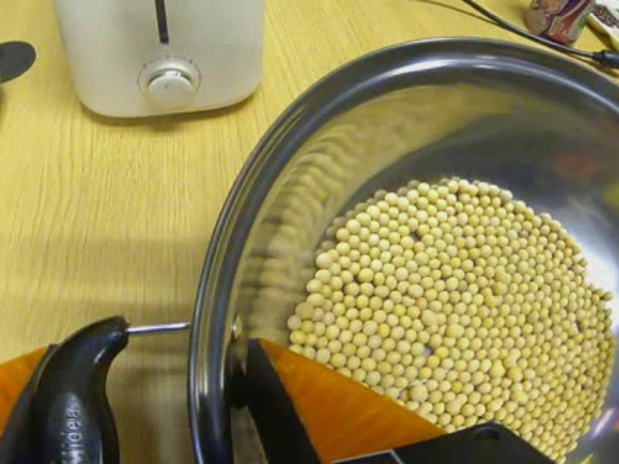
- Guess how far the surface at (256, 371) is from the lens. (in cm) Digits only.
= 13.3
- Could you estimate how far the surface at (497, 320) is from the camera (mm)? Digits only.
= 224
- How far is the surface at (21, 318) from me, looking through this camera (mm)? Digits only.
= 188
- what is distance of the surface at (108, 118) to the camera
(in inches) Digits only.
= 10.2
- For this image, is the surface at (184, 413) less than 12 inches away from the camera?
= Yes
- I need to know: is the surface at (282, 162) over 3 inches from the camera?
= Yes
